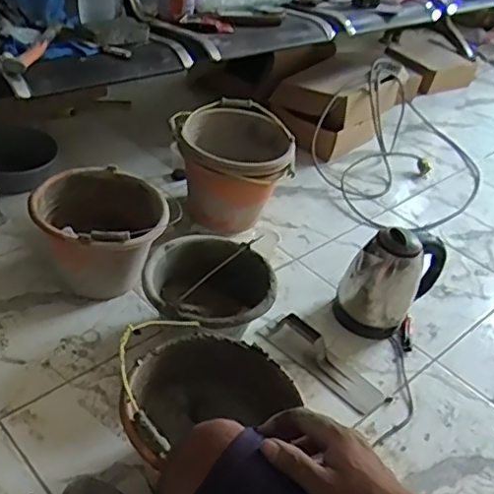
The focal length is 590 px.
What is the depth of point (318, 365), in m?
1.17
